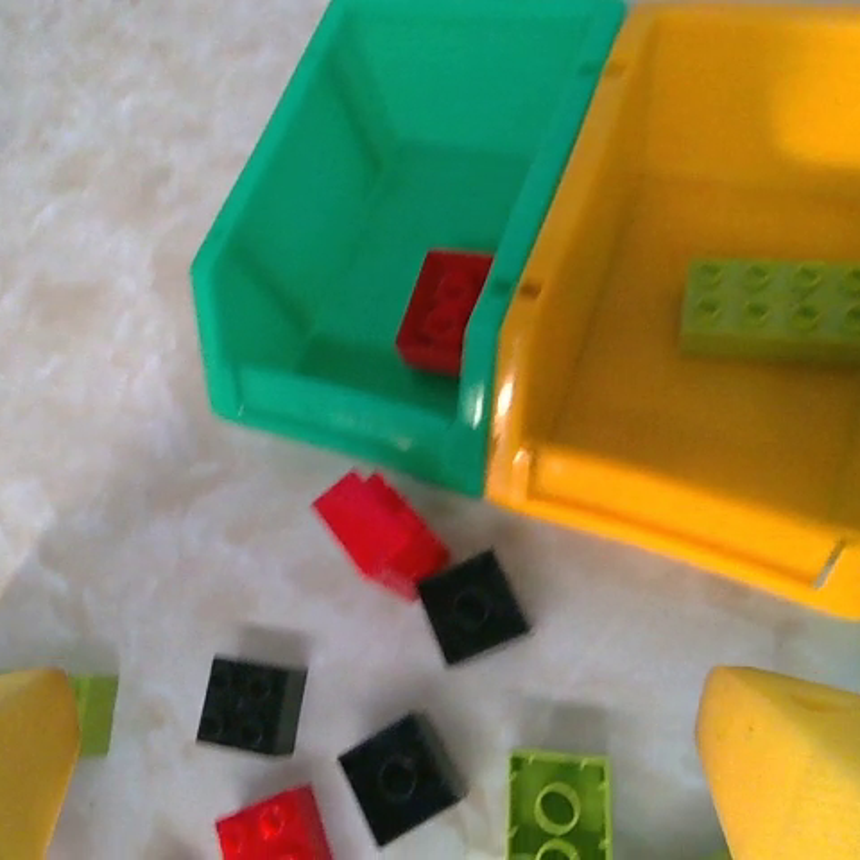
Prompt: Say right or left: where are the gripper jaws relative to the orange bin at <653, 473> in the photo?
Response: left

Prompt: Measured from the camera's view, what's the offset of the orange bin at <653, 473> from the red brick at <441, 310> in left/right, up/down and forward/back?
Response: 2.4 inches right; 2.5 inches down; 2.6 inches back

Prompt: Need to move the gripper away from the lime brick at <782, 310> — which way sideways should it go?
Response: left

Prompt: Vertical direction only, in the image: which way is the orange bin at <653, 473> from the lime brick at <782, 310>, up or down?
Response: down

